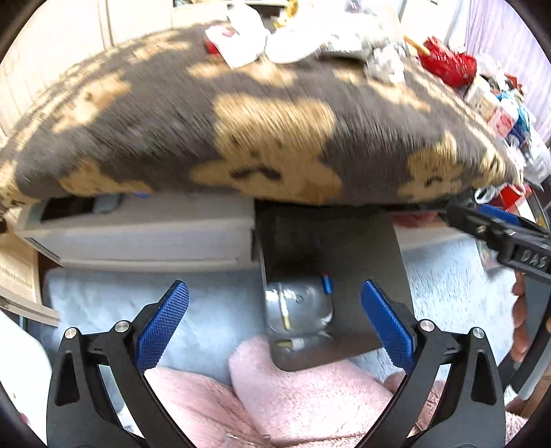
Would you say point 240,61 is behind point 243,321, depth-wise, from the camera's view? no
How far apart, point to point, are point 304,386 and point 243,321? Answer in centimetres. 21.1
Using depth, how far is point 359,392 from point 256,402? Answer in centimetres. 14.4
Point 161,278 — depth? Answer in centimetres. 42.1
How much farther away does point 386,366 sit than point 256,402? Answer in centimetres. 15.4
What is the true 3D distance from point 161,278 to point 240,61? Answer in centimetres. 44.9
Where along the depth axis is point 359,392, counting from the camera? Answer in centimetres. 20.6
